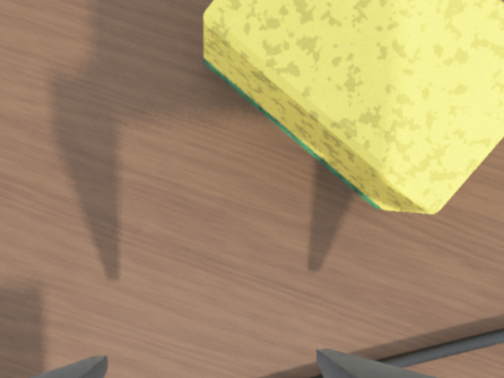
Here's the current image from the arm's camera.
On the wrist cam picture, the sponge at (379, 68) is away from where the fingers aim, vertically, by 9.1 centimetres up.
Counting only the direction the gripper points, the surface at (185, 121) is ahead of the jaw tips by 2.1 centimetres.
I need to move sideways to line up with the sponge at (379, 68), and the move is 4.6 centimetres right.
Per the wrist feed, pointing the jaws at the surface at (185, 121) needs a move up.
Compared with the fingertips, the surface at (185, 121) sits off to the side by 1.0 centimetres left.
